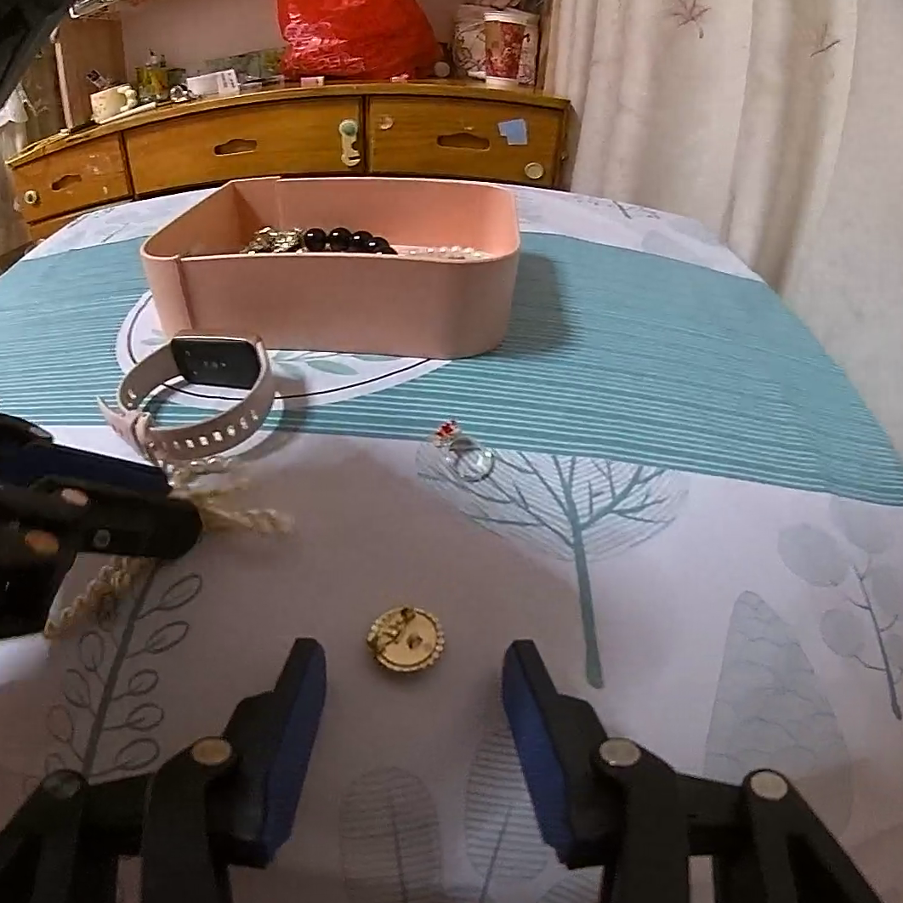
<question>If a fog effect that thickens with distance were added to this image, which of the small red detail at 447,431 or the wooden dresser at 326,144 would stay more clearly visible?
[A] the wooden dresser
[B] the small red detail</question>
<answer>B</answer>
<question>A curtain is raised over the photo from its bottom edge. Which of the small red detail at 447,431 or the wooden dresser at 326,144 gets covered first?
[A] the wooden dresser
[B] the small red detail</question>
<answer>B</answer>
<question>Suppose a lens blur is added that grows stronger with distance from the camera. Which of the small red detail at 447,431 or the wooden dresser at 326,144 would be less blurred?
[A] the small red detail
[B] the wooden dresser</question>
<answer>A</answer>
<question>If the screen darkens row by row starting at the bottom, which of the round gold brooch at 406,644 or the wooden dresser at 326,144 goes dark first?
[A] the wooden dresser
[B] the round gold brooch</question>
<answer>B</answer>
